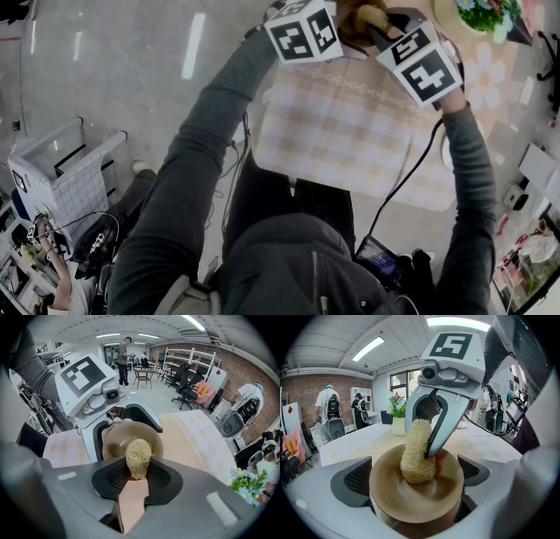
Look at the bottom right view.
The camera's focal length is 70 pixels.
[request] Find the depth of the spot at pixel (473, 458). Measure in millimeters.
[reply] 139 mm
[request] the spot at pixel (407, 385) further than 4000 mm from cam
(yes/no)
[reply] No
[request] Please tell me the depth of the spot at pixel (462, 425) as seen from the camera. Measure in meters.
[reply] 0.400 m
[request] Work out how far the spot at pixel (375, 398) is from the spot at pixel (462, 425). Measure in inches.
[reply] 157.4 in
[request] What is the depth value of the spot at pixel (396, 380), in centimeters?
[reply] 286.5 cm
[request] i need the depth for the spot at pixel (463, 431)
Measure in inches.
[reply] 12.8 in
